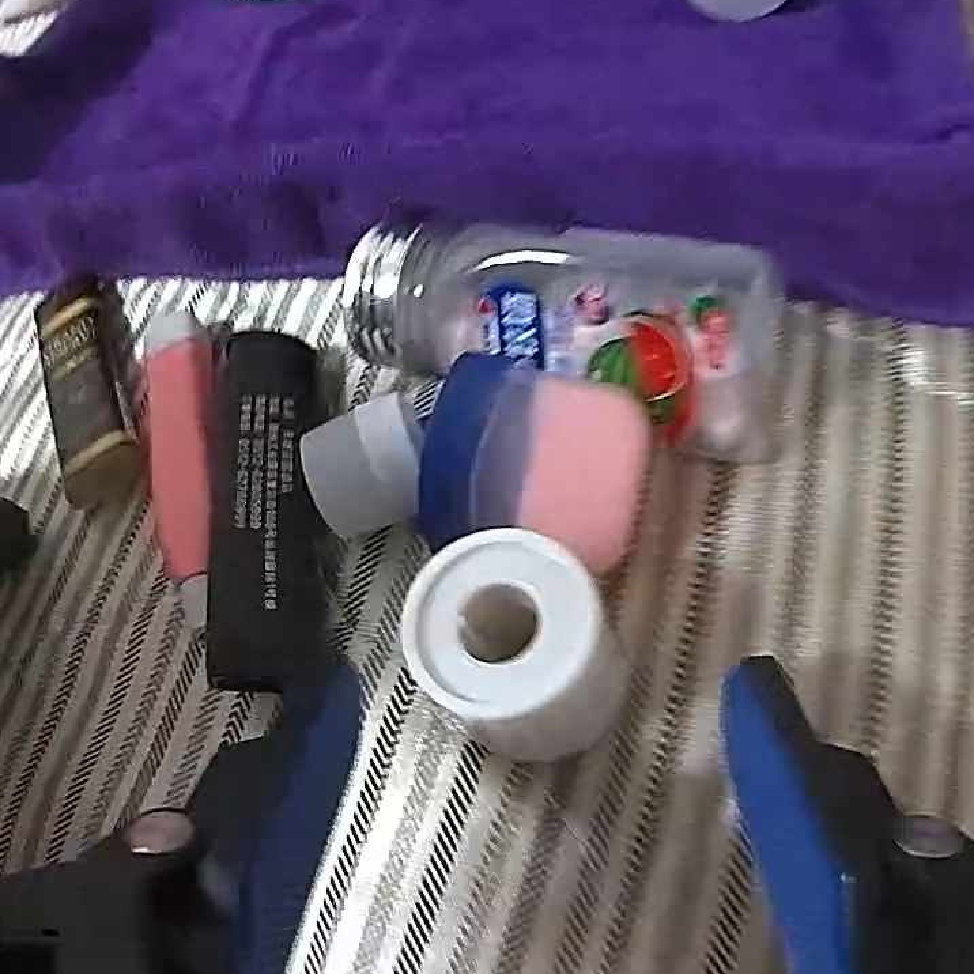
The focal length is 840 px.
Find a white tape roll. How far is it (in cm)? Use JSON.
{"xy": [510, 641], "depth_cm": 12.3}
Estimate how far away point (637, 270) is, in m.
0.136
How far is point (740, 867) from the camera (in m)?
0.117
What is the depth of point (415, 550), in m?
0.159
